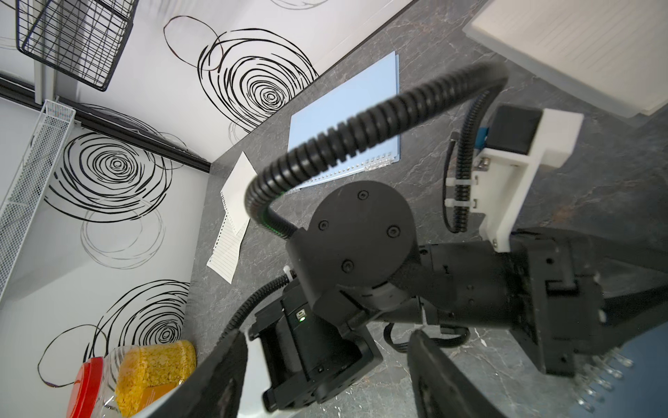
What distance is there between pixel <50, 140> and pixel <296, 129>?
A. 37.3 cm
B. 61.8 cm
B
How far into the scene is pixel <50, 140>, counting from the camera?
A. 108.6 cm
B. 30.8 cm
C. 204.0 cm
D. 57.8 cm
D
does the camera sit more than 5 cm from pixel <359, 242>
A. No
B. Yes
B
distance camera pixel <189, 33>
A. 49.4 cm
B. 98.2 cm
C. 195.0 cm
A
